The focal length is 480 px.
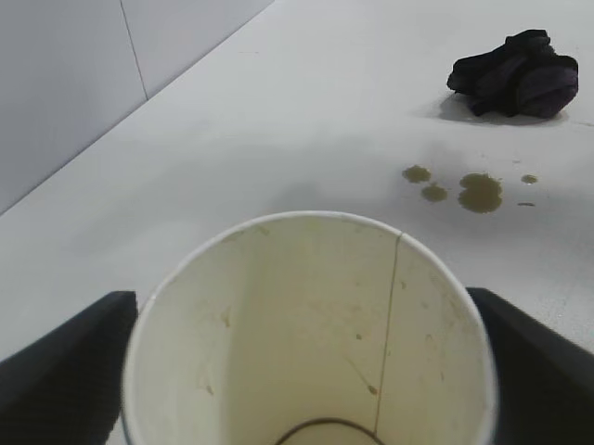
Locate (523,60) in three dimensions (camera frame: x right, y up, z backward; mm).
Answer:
(142, 96, -310)

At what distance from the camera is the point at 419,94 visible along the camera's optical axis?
14.30 inches

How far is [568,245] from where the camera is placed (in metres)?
0.25

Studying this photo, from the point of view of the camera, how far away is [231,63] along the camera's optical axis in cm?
45.7

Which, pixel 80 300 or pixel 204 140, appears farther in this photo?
pixel 204 140

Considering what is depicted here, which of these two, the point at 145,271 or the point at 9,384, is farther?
the point at 145,271

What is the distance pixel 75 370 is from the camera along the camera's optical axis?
0.09 m

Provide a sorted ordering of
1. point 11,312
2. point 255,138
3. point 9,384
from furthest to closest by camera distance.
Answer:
point 255,138, point 11,312, point 9,384

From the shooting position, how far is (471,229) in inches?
10.50

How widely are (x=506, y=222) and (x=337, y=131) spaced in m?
0.14

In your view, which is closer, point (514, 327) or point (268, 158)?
point (514, 327)

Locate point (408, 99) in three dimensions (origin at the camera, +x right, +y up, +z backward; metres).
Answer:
(0.079, 0.083, -0.360)

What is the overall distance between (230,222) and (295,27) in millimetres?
299

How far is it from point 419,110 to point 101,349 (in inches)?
11.55

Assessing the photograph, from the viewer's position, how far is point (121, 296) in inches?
4.55

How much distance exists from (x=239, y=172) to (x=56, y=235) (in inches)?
4.72

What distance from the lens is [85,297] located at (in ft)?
0.84

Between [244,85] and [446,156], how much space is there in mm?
196

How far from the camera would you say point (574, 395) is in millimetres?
79

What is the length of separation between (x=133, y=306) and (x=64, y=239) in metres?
0.20

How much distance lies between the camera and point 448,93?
358 millimetres

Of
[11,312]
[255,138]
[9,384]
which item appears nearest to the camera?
[9,384]

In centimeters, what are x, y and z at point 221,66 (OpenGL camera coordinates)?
(-7.8, 13.7, -45.6)
